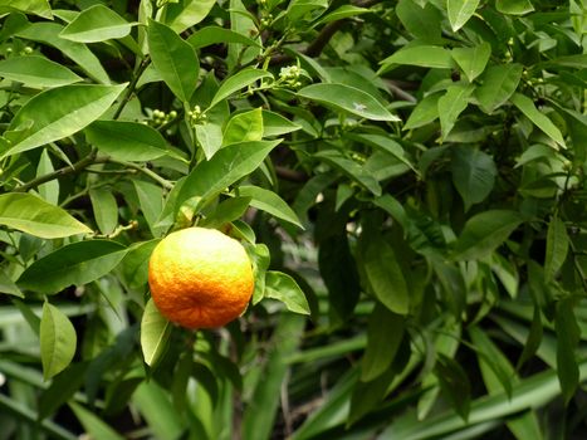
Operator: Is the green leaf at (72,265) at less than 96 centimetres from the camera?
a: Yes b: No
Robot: b
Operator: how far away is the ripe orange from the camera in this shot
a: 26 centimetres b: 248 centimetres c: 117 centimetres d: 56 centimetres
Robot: c
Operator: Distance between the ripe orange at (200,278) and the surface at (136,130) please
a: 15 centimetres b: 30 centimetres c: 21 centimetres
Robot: a
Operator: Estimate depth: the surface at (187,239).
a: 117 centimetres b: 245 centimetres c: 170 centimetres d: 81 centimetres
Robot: a
